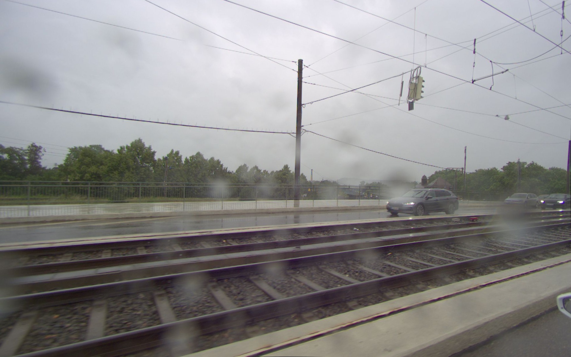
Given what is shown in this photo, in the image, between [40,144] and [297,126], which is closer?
[297,126]

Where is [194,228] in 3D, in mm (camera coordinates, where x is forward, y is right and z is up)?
(8349, -2668, -1308)

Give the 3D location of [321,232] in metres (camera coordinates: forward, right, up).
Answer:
(8.53, 1.00, -1.45)

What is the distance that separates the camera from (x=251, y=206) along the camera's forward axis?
16.7 meters

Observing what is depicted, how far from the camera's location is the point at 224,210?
52.0 ft

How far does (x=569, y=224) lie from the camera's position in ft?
38.2

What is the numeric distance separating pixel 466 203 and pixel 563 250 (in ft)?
80.9

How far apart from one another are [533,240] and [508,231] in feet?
3.75

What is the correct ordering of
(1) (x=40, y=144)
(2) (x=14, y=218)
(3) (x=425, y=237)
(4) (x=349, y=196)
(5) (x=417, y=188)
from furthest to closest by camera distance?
(1) (x=40, y=144), (5) (x=417, y=188), (4) (x=349, y=196), (2) (x=14, y=218), (3) (x=425, y=237)

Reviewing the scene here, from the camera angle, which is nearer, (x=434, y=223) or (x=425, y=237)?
(x=425, y=237)

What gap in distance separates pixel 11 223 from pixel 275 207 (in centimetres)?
1177

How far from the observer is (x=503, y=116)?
24777 mm

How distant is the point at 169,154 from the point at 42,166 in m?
33.0

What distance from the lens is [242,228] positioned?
337 inches

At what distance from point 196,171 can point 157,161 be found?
36.5 ft

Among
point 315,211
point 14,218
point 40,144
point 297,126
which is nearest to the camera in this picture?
point 14,218

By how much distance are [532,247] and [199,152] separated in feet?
248

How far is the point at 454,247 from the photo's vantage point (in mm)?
6888

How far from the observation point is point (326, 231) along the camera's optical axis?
8.69 m

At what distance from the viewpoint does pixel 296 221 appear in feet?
33.4

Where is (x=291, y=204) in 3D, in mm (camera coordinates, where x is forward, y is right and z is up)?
(18171, 202, -1421)

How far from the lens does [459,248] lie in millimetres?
6856
